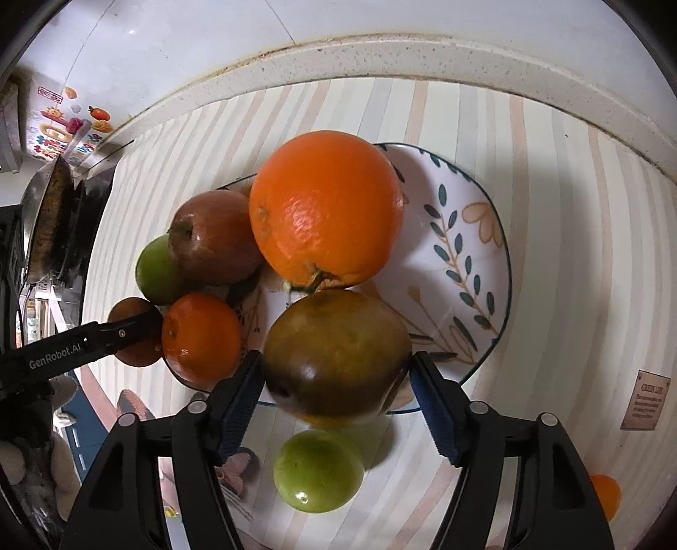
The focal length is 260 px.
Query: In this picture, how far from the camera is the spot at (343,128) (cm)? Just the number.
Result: 18.8
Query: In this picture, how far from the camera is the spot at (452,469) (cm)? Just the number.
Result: 13.0
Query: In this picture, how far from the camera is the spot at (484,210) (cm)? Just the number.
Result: 12.1
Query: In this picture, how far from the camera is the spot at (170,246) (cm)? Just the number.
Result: 13.8
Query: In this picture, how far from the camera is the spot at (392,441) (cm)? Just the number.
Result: 14.6
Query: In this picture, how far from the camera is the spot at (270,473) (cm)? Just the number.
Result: 17.0
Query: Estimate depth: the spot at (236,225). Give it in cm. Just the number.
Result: 14.1
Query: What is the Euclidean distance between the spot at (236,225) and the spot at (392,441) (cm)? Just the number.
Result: 16.5
